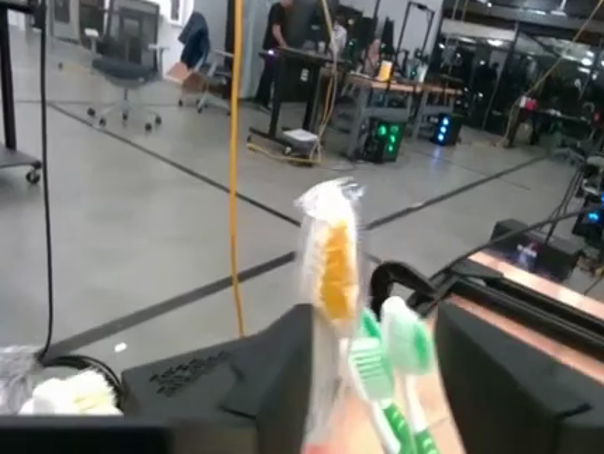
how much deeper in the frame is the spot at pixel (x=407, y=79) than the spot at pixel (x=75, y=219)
about 2.44 meters
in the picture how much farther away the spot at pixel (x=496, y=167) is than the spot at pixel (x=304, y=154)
about 0.80 meters
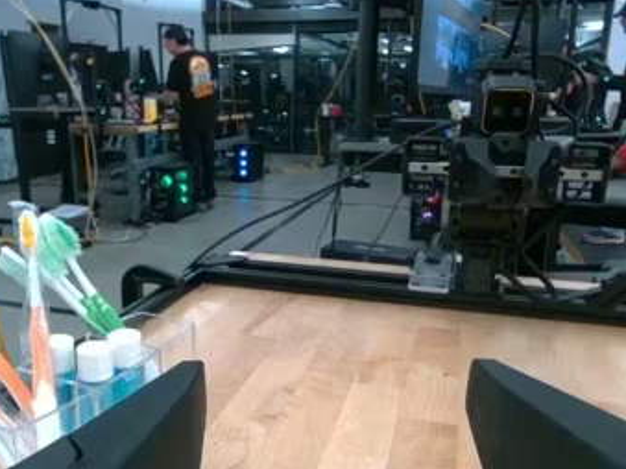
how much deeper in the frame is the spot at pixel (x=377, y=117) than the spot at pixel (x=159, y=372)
about 1.05 meters
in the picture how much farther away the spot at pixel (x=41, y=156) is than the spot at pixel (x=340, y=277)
about 3.59 meters
